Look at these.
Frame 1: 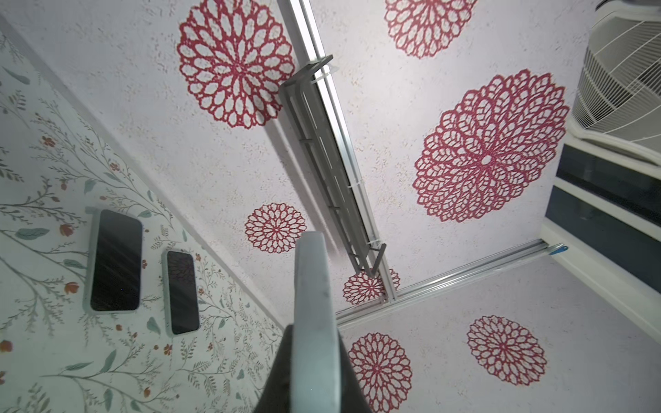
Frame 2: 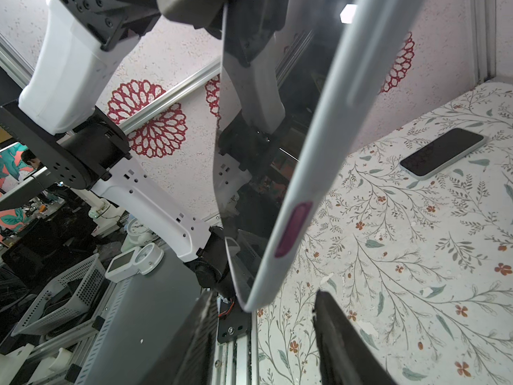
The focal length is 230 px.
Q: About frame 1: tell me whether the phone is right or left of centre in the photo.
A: left
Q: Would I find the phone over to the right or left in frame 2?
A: right
